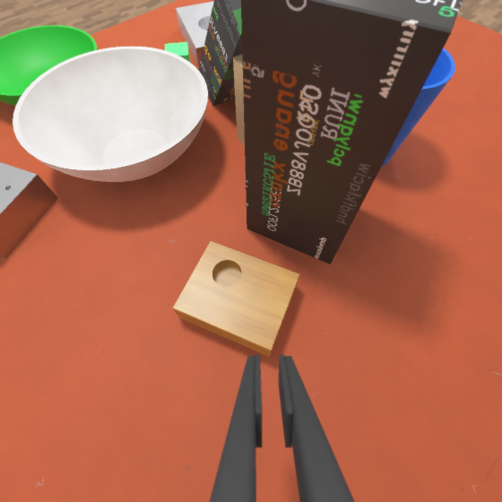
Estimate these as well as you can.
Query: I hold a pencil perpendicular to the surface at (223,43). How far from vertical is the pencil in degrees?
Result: 90
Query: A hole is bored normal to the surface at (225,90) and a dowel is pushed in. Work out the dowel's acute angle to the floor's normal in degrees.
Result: 55
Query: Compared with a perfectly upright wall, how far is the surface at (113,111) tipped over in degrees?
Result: 46
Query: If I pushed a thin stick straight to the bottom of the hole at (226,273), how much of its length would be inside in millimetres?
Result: 10
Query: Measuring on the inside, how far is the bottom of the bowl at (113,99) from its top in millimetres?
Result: 62
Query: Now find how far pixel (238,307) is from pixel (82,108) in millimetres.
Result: 276
